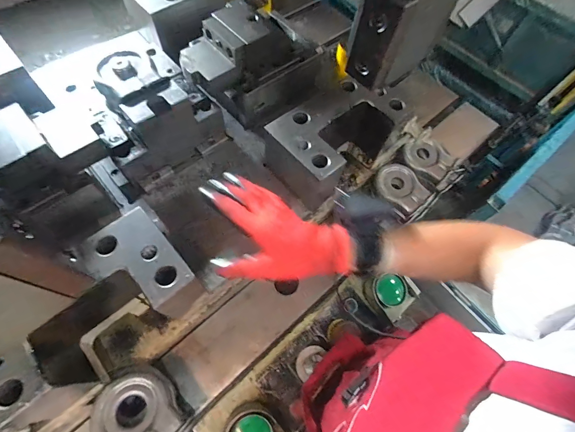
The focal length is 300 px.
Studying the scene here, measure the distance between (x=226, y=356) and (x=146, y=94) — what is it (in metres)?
0.459

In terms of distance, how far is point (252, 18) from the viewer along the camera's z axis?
54.1 cm

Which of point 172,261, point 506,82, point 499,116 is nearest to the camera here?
point 172,261

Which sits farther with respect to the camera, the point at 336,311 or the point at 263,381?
the point at 336,311

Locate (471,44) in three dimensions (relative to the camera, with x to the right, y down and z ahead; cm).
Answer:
(76.8, -71.5, 126.8)

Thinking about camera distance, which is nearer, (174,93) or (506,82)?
(174,93)

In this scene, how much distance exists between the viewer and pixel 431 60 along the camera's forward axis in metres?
1.538

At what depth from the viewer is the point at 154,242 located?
394 millimetres

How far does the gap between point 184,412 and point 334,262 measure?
378 millimetres

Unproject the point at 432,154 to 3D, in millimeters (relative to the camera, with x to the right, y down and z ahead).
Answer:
(338, -142, 707)

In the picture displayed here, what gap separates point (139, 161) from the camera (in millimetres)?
523

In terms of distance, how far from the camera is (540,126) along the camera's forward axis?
4.370 ft

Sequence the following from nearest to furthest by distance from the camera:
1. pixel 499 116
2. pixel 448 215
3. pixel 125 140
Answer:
pixel 125 140 < pixel 499 116 < pixel 448 215

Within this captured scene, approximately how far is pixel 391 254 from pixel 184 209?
35.9 cm

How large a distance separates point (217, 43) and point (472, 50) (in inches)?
48.57

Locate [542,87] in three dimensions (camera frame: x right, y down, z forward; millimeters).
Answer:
(968, -488, 1149)

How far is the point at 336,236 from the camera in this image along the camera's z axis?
0.338m

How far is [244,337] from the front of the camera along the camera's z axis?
564mm

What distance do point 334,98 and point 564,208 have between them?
106.9 centimetres

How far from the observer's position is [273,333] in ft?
1.880

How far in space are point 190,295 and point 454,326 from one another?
40.6 centimetres

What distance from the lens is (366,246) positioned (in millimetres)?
347
